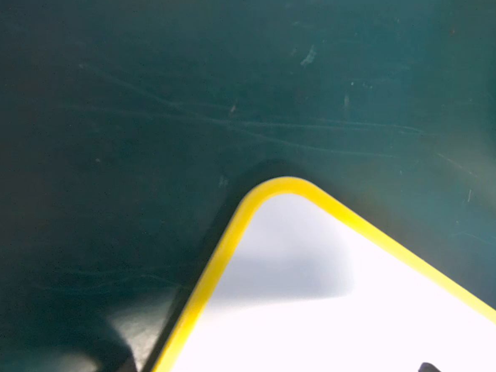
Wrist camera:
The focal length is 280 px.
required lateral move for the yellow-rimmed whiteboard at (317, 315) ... right
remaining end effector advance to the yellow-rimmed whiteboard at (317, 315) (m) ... 0.026
